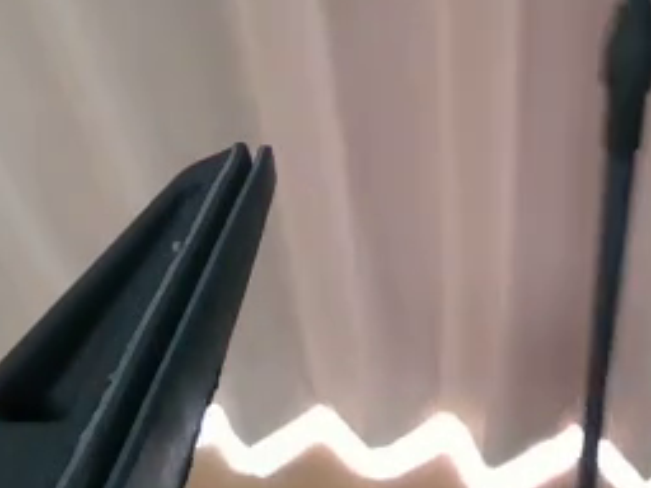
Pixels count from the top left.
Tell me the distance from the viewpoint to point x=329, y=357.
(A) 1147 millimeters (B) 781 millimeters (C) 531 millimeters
(A)
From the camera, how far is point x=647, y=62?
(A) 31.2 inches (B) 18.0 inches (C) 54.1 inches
(B)
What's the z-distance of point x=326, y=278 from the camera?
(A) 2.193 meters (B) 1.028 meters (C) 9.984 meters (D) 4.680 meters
(B)
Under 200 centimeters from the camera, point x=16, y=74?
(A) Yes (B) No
(A)
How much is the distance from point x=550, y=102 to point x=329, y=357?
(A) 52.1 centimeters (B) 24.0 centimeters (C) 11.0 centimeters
(A)
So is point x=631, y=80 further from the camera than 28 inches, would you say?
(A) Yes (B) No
(B)
